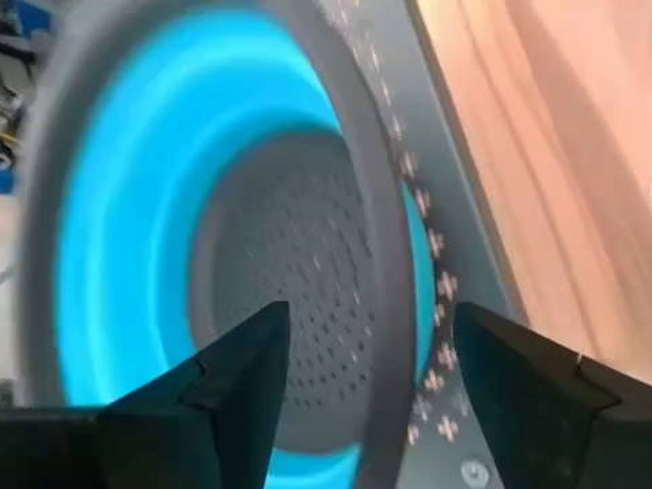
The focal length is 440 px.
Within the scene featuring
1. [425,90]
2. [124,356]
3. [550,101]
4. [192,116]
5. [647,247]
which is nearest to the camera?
[425,90]

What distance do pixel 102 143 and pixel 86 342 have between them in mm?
89

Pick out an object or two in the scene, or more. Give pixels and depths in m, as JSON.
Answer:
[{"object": "blue bowl", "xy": [129, 231], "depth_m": 0.207}]

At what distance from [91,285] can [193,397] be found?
167 mm

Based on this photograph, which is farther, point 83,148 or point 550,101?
point 550,101

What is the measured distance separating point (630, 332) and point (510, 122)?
14.7cm

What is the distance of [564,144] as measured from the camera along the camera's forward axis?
267 mm

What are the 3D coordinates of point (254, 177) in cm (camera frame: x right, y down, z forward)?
(-3.2, -3.0, 19.7)

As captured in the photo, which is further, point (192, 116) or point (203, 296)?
point (203, 296)

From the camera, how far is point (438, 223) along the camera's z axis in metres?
0.15

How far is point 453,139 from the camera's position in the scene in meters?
0.15

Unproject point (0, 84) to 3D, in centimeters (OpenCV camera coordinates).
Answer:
(-167.0, -82.0, 227.9)

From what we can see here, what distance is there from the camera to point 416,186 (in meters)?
0.16

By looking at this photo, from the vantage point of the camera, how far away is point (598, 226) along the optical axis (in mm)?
254

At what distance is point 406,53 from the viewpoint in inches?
6.43

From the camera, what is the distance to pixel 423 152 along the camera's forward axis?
158mm

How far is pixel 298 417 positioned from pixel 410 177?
4.40 inches

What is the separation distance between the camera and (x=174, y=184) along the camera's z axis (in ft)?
0.67
